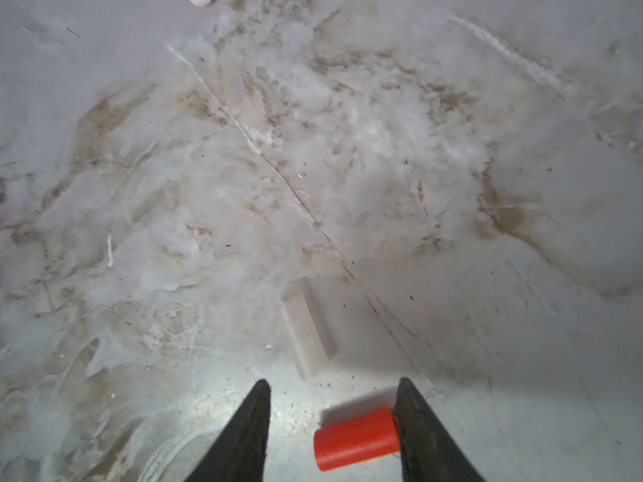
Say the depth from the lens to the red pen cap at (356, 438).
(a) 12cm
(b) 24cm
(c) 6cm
(a) 12cm
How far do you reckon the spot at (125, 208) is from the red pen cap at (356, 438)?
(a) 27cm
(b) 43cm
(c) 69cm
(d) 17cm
(d) 17cm
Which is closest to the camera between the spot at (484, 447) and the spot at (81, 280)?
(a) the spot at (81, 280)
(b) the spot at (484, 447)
(b) the spot at (484, 447)
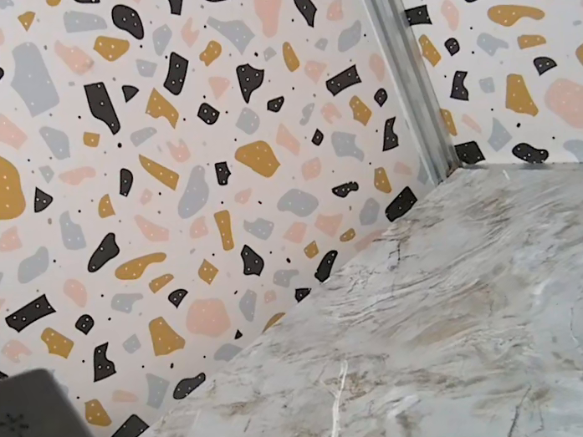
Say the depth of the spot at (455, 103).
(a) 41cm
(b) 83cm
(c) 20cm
(b) 83cm
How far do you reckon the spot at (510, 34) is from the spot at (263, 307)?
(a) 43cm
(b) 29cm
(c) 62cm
(a) 43cm
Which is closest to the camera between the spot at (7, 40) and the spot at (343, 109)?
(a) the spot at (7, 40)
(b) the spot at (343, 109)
(a) the spot at (7, 40)
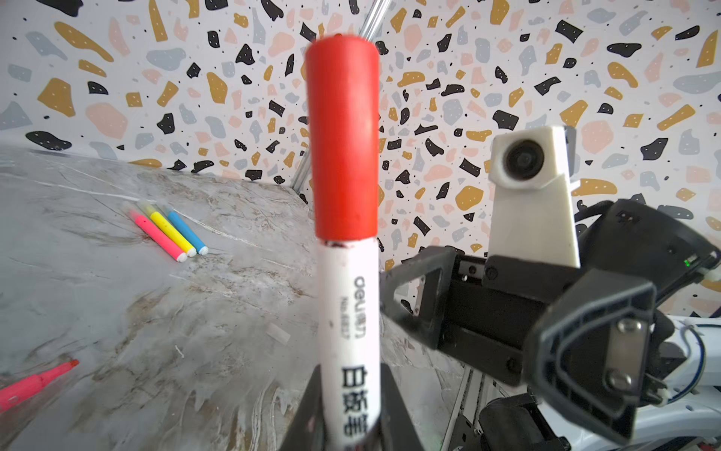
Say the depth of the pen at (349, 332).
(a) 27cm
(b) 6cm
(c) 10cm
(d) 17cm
(b) 6cm
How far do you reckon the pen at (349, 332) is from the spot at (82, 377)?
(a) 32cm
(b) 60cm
(a) 32cm
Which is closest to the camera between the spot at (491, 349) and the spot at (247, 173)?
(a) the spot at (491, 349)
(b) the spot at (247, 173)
(a) the spot at (491, 349)
